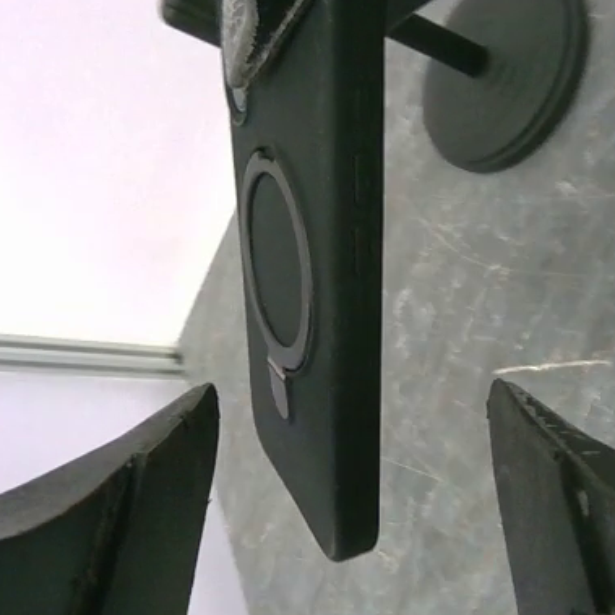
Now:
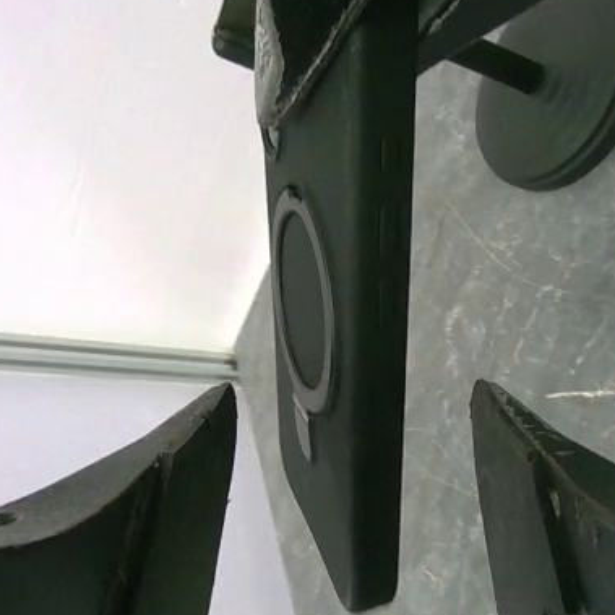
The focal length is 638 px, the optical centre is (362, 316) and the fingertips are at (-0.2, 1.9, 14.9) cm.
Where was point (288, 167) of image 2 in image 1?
[256, 130]
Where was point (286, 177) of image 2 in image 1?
[255, 140]
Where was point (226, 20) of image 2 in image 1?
out of view
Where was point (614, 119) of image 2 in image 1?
[556, 101]
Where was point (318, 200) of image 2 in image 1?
[291, 157]
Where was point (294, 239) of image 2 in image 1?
[265, 200]
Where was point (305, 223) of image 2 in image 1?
[278, 181]
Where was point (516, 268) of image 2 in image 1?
[464, 249]
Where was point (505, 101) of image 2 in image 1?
[451, 85]
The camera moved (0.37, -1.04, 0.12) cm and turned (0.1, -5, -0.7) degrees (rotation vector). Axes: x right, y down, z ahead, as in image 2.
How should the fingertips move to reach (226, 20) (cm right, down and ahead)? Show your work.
In image 1: out of view, so can't triangulate
Depth ≈ 24.2 cm
Right of the camera ≈ -5.2 cm
Down from the camera ≈ -11.4 cm
From the fingertips = (right, down, depth) - fingertips = (-5.2, -11.4, 24.2) - (-0.2, 1.9, 14.9) = (-5.0, -13.3, 9.3) cm
Between the fingers? no
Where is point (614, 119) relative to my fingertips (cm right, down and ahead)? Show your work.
In image 1: (556, 101)
Lens distortion: small
Corrected for the turn = (556, 101) rotated by (-0.1, 5, 0.7) degrees = (621, 98)
Shift in y = 98 - 119 = -21 px
Pixels from centre = 98 - 316 = -218 px
Depth = (focal length · move down - pixels from centre · move ahead) / shift = (638 · (-1.04) - (-218) · 0.12) / (-21) = (-663.52 - (-26.16)) / (-21) = -637.36 / (-21) = 30.4 cm
Right of the camera = (x - centre x) · depth / focal length = (614 - 362) · 30.4 / 638 = 12.0 cm
Down from the camera = (y - centre y) · depth / focal length = (119 - 316) · 30.4 / 638 = -9.4 cm
From the fingertips = (right, down, depth) - fingertips = (12.0, -9.4, 30.4) - (-0.2, 1.9, 14.9) = (12.2, -11.3, 15.5) cm
Between the fingers? no
